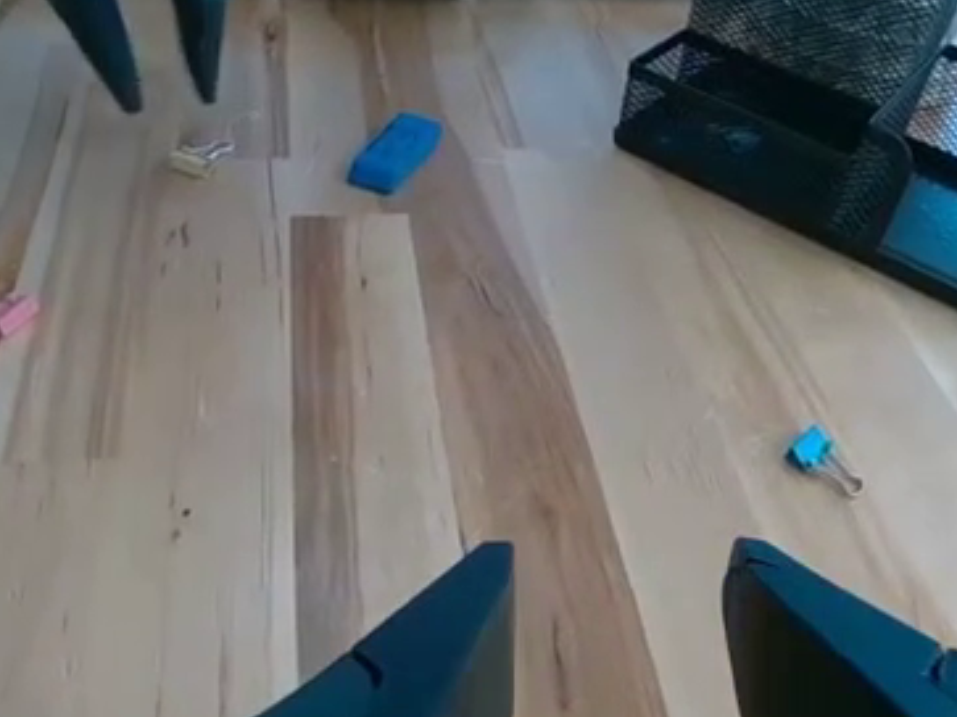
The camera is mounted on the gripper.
If the pink clip located at (6, 317) were pushed directly away from the blue clip located at (815, 452), would it move to the left or right in the image?
left
If the robot finishes with the pink clip located at (6, 317) and moves on to the blue clip located at (815, 452), is its sideways motion in the image to the right or left?
right
